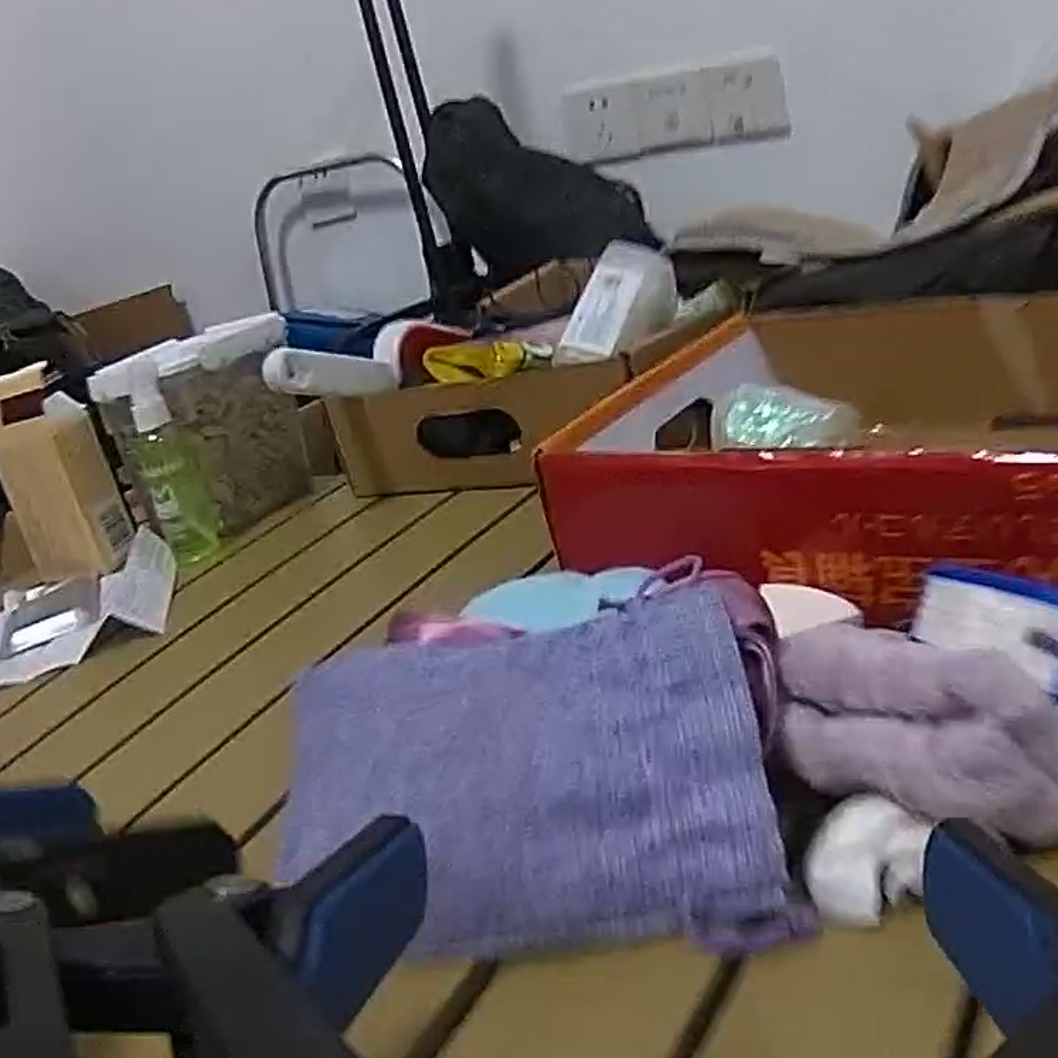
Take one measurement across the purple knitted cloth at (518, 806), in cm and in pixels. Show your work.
True span ≈ 8.1 cm
Opposite edges: (487, 642), (546, 947)
Apparent span = sqrt((546 - 487)^2 + (947 - 642)^2) = 311 px
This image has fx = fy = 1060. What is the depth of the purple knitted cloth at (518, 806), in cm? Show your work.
Depth = focal length * true span / apparent span = 1060 * 8.1 / 311 = 27.6 cm
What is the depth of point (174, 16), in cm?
122.3
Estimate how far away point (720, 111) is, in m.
1.048
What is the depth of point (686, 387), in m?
0.500
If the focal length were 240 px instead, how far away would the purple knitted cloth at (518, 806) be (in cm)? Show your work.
Depth = focal length * true span / apparent span = 240 * 8.1 / 311 = 6.3 cm
